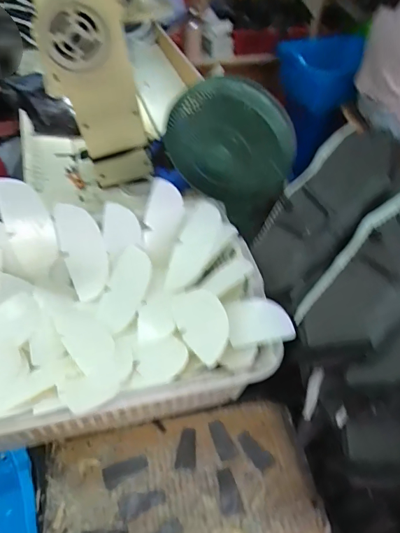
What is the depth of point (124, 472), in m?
0.509
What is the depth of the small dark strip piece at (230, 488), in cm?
50.4
